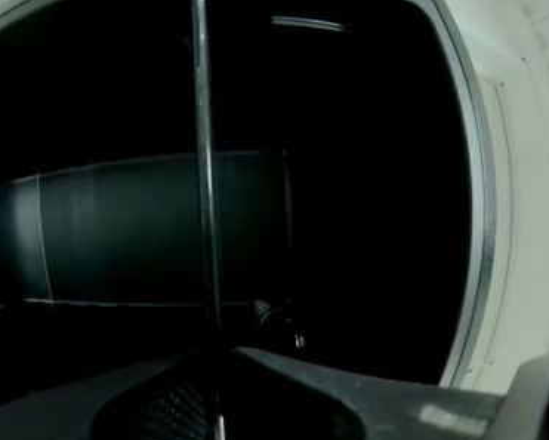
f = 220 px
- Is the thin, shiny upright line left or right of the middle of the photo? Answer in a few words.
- Left of the middle
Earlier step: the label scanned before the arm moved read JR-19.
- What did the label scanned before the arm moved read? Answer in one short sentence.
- The label read JR-19.
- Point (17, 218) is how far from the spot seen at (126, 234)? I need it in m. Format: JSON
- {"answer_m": 0.274}
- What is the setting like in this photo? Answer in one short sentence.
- Most of the view is a very dark area, with a grey curved edge and a pale surface on the right.
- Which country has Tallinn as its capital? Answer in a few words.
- Estonia
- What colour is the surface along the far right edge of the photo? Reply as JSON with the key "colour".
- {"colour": "off-white"}
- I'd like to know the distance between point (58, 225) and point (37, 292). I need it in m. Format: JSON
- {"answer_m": 0.161}
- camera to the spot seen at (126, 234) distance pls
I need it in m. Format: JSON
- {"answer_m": 0.327}
